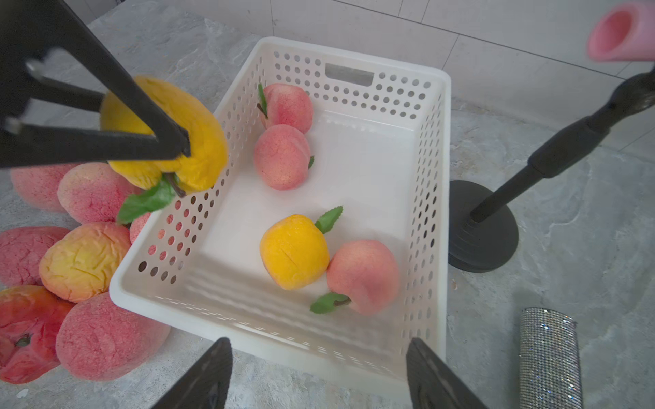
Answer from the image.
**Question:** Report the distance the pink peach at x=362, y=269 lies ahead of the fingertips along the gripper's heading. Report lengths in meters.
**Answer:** 0.102m

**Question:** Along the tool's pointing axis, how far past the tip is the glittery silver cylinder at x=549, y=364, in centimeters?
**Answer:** 6.7cm

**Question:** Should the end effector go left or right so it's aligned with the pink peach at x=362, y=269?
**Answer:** Right

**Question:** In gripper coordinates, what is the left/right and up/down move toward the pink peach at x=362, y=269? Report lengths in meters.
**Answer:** 0.039m right, then 0.044m down

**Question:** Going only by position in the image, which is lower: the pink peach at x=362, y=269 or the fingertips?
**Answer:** The fingertips

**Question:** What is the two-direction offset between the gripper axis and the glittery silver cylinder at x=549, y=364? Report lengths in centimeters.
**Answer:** 20.6cm right, then 11.3cm down

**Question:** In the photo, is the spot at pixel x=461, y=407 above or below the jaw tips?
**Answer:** Below

